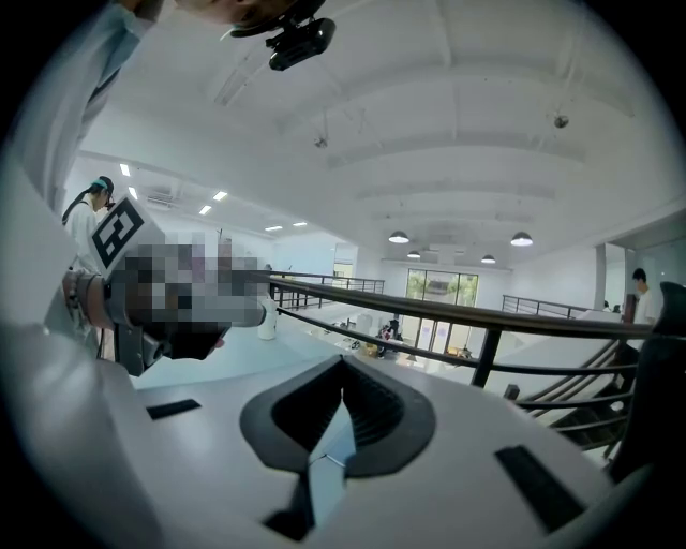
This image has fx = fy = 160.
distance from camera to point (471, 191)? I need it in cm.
319.3 cm

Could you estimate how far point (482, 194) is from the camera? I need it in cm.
313.1 cm

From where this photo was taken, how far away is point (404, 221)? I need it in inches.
212.1 in

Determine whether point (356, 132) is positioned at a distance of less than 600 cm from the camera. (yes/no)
yes

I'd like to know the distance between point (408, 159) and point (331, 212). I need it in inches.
90.2 in

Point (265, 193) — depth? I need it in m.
2.651 m

